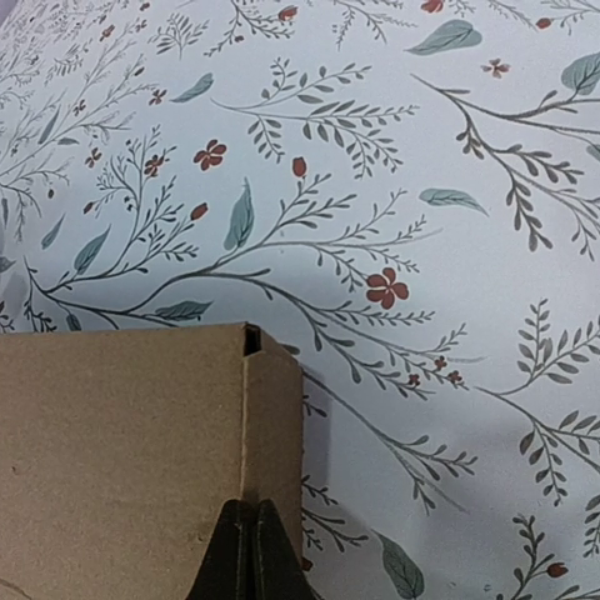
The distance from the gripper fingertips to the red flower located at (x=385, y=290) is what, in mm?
85mm.
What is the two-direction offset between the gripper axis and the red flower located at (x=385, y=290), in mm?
47mm right, 31mm up.
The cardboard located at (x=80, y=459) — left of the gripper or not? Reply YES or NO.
YES.
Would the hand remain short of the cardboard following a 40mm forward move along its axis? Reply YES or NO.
NO.
